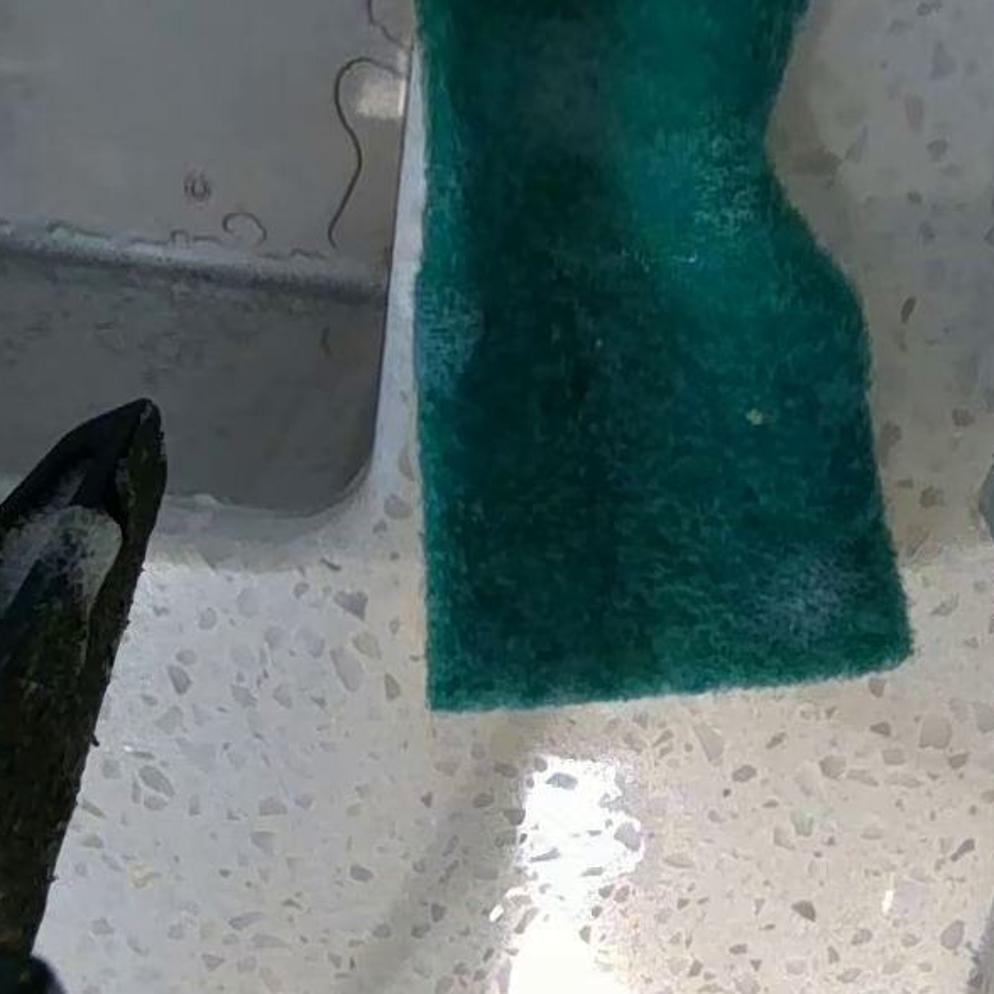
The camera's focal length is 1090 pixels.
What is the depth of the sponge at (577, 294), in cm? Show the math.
Real size ≈ 5.2 cm
Endpoints: (416, 301), (851, 284)
Apparent size = √((851 − 416)² + (301 − 284)²) = 435 px
Distance = focal length × real size / apparent size = 1090 × 5.2 / 435 = 13.0 cm
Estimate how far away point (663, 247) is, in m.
0.128
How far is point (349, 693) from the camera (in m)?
0.150
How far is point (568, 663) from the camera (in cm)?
13.1
